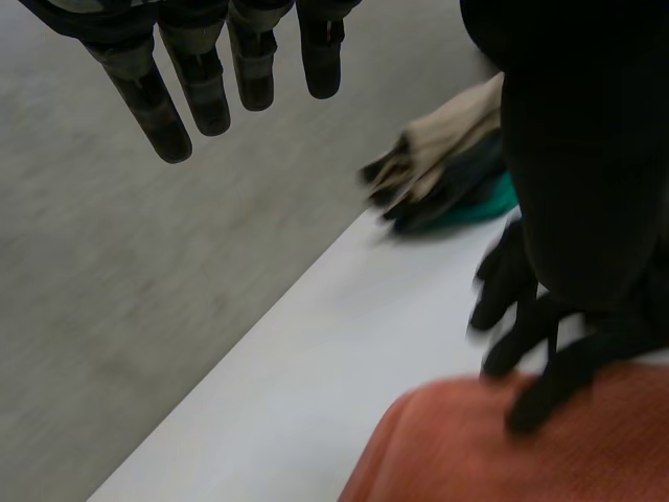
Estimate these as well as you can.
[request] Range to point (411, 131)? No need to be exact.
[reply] Somewhere near 54 centimeters.
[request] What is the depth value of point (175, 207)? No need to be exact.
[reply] About 67 centimeters from the camera.
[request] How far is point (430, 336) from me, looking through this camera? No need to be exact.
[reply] Roughly 41 centimeters.
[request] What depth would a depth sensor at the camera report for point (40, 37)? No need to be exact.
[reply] Estimated at 58 centimeters.
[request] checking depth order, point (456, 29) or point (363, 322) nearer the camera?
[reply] Point (363, 322) is nearer the lens.
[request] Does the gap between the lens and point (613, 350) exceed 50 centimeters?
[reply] no
